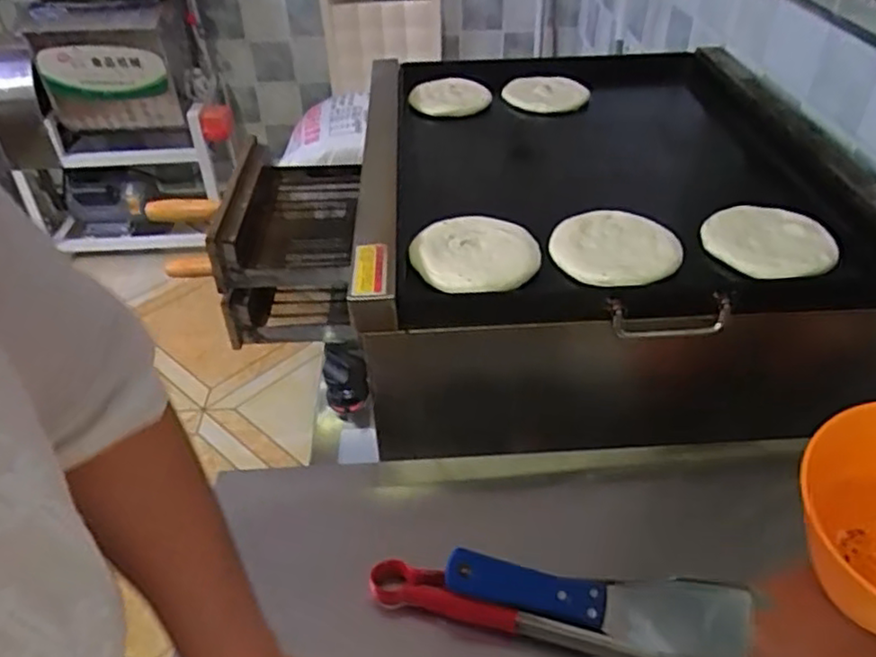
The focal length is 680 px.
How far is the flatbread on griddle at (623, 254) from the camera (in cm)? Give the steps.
Endpoints: (547, 249), (683, 249)
Physical span ~ 13.9 cm
Apparent span = 683 - 547 = 136 px
Distance = focal length * physical span / apparent span = 680 * 13.9 / 136 = 69.5 cm
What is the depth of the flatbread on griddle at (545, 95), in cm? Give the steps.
Endpoints: (500, 94), (590, 94)
Physical span ~ 13.8 cm
Apparent span = 590 - 500 = 90 px
Distance = focal length * physical span / apparent span = 680 * 13.8 / 90 = 104.3 cm
